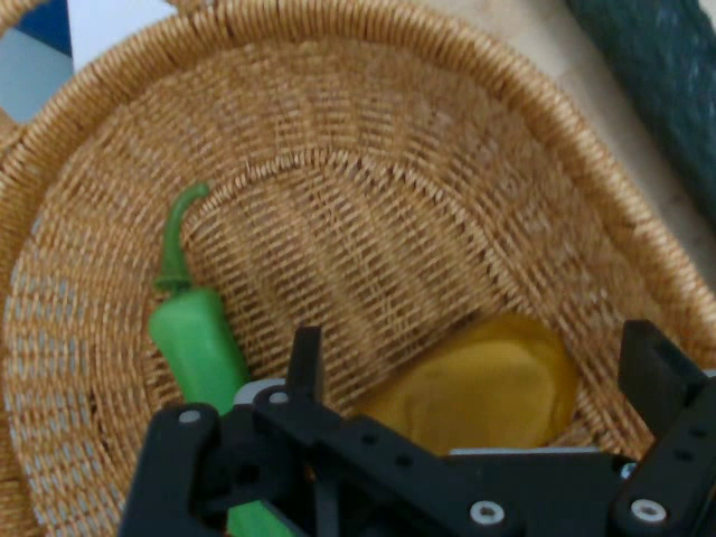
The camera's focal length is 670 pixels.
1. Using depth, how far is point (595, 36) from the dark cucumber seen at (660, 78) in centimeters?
3 cm.
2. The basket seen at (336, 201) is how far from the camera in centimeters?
29 cm.
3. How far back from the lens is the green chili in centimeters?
27 cm.
